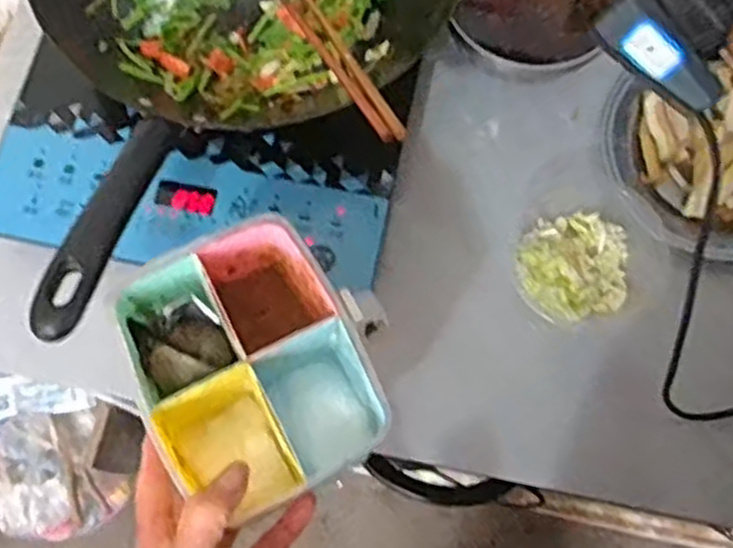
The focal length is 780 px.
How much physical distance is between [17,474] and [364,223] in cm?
81.4

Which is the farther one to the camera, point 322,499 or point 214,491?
point 322,499

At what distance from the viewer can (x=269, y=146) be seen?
579mm

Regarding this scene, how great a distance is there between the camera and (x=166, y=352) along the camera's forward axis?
0.415 meters

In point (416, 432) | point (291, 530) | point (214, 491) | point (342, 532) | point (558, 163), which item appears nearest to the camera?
point (214, 491)

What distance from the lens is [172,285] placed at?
0.430m

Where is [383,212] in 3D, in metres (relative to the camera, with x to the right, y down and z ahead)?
(0.012, -0.044, 0.566)

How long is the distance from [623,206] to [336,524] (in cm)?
83.2

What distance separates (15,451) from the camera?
3.581 ft

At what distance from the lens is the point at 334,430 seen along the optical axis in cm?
43.5

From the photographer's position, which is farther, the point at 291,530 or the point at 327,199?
the point at 327,199

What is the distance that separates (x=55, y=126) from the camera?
22.97 inches

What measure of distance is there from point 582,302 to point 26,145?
1.390 feet

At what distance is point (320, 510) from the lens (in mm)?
1251

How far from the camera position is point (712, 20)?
0.368 meters

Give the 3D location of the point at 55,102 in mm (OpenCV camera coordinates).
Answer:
(-233, -129, 589)

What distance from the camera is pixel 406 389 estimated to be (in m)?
0.574

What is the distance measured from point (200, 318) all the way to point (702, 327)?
40.6 cm

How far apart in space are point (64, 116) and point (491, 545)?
0.967 m

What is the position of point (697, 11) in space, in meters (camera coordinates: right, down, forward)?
(0.156, -0.124, 0.369)

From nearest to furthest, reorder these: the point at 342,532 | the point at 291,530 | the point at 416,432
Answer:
1. the point at 291,530
2. the point at 416,432
3. the point at 342,532

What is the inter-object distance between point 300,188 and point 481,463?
0.771ft

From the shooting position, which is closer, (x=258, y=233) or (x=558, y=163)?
(x=258, y=233)
